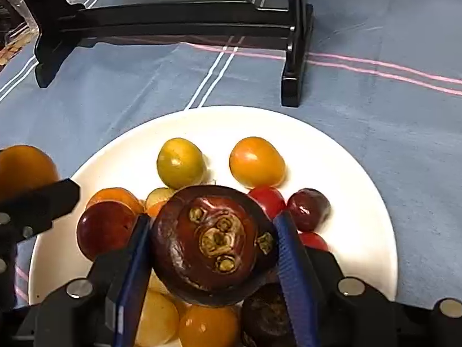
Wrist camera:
[request] If paint floods the photo upward from the bottom, does the orange seen at [22, 169] stay clear of it longer than the dark brown fruit seen at [213, 238]?
[reply] Yes.
[request] To pass between the dark brown fruit seen at [213, 238] and the orange seen at [22, 169] without going around either, which side of the orange seen at [22, 169] should the fingers skim past, right or left?
[reply] Right.
[request] Suppose a bug flipped the camera feed horizontally. Would the dark brown fruit seen at [213, 238] then show up to the left or right of the orange seen at [22, 169]?
[reply] Left.
